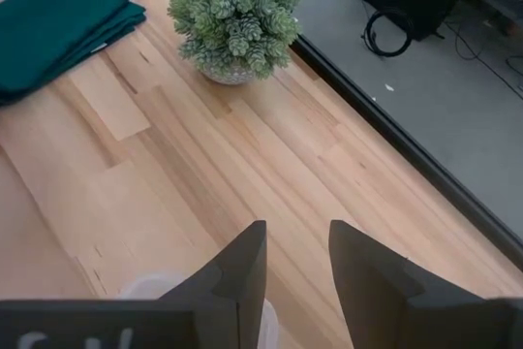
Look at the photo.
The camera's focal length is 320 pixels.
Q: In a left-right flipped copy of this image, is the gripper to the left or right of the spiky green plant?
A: left
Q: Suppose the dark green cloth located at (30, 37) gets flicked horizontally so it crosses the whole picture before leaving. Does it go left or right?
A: right
